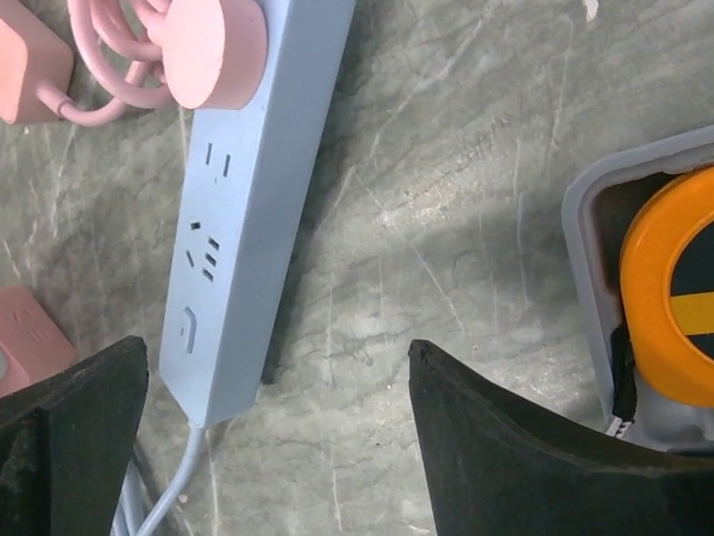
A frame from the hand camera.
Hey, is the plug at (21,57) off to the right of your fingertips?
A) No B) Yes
A) No

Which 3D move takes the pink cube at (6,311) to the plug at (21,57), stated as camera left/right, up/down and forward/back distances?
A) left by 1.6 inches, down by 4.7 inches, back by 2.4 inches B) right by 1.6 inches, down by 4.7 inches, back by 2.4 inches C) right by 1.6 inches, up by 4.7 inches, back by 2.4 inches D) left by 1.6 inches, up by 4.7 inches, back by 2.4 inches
C) right by 1.6 inches, up by 4.7 inches, back by 2.4 inches

